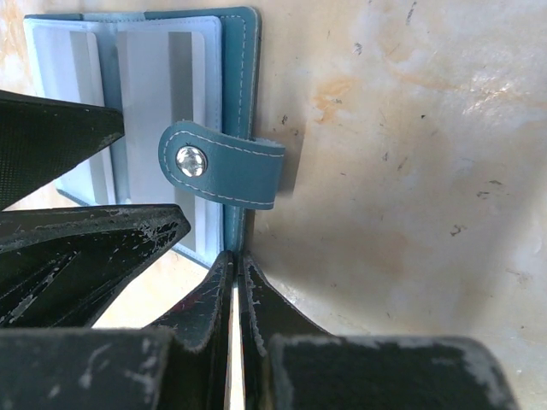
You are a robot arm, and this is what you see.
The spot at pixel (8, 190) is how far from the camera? 151 millimeters
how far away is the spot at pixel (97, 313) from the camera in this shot 115 millimeters
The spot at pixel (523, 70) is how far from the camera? 83 millimeters
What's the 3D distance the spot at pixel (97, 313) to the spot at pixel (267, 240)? 65 millimeters
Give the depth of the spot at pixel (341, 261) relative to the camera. 125 millimeters
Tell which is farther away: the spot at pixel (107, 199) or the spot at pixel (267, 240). The spot at pixel (107, 199)
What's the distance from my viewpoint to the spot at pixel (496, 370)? 34 millimeters
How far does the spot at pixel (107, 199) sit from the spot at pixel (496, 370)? 193 millimeters
